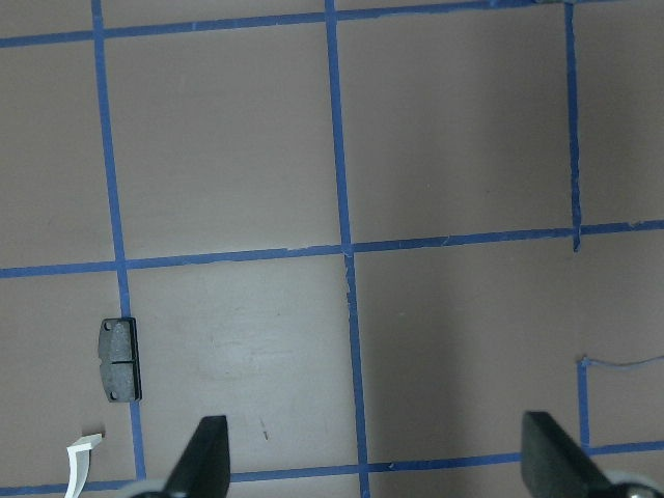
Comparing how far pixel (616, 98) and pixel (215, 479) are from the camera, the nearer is pixel (215, 479).
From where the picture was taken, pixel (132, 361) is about 20 inches away.
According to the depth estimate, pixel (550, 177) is 20 inches from the camera.
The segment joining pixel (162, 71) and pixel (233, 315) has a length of 10 inches.
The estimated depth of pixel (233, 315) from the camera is 20 inches.
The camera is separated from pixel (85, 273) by 20 inches.
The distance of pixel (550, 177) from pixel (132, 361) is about 19 inches.
